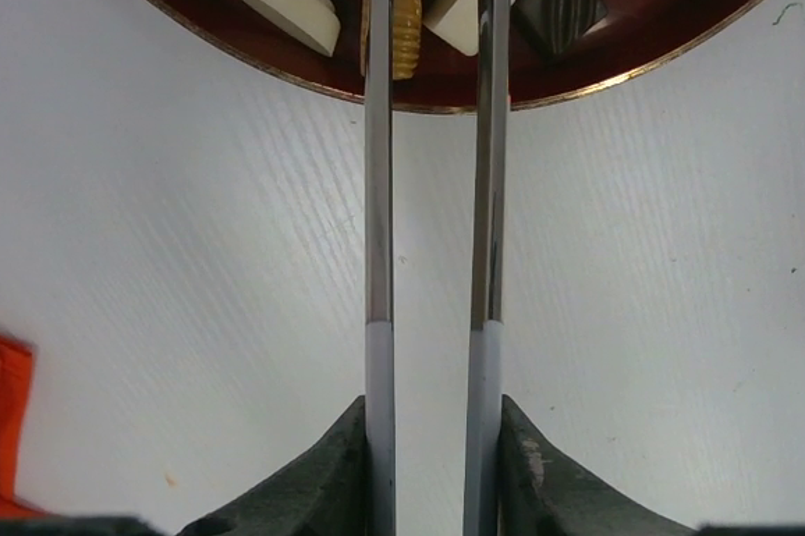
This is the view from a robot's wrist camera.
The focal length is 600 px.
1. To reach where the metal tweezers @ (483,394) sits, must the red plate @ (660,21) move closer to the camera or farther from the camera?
closer
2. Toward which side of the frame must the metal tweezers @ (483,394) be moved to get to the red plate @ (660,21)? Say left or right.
right
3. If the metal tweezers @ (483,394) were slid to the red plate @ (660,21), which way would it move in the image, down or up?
up
